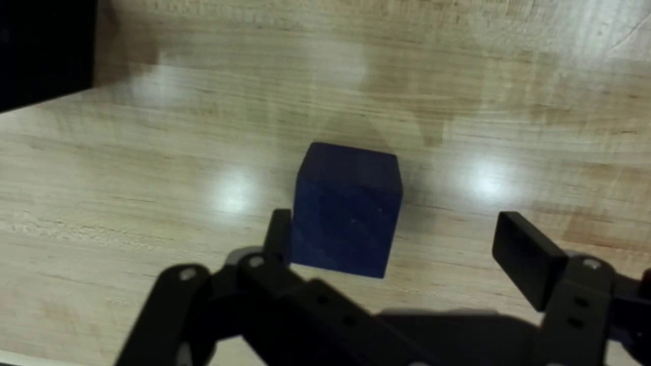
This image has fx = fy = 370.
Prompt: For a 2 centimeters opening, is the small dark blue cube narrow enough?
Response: no

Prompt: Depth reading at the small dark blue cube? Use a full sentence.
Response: The depth at the small dark blue cube is 17.5 centimeters.

